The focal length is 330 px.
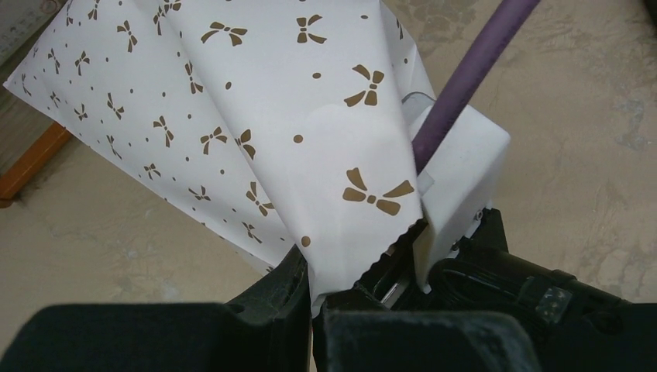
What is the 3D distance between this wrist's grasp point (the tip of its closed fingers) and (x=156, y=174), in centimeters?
14.3

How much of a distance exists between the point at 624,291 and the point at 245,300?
434mm

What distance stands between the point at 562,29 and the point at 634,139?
0.143 metres

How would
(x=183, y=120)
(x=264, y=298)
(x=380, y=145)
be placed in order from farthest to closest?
(x=183, y=120) > (x=380, y=145) > (x=264, y=298)

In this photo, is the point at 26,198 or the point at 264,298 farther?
the point at 26,198

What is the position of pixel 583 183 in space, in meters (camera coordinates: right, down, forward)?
(0.270, -0.007, 0.356)

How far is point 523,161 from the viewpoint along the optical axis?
0.359 metres

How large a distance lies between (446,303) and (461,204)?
0.054 m

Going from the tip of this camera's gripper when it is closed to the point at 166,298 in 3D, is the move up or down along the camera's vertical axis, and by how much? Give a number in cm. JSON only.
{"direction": "down", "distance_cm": 9.5}

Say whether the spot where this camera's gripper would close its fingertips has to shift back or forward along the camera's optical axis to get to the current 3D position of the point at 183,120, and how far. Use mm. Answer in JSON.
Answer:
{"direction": "forward", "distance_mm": 52}

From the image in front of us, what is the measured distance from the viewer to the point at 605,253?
352mm

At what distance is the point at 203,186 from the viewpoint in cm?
20.4

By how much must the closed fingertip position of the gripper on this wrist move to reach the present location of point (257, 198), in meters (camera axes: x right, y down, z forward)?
(-0.034, -0.019, 0.032)

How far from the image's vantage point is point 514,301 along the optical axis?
14.2 cm

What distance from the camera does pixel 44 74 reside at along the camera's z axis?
0.254 metres

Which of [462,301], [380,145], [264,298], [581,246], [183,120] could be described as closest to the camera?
[264,298]

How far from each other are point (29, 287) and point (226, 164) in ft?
1.151

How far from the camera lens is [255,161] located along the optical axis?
0.416 ft

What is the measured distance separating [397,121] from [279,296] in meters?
0.069

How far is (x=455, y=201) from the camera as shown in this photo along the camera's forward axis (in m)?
0.121

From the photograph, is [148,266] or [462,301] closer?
[462,301]

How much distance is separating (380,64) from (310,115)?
32 millimetres

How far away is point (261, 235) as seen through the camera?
0.191 meters

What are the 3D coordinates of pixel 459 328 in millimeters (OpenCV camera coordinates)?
(12, 13, 32)

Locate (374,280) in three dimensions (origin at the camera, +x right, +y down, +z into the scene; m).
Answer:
(0.019, 0.041, 0.152)

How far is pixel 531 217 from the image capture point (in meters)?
0.356

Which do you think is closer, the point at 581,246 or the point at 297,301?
the point at 297,301
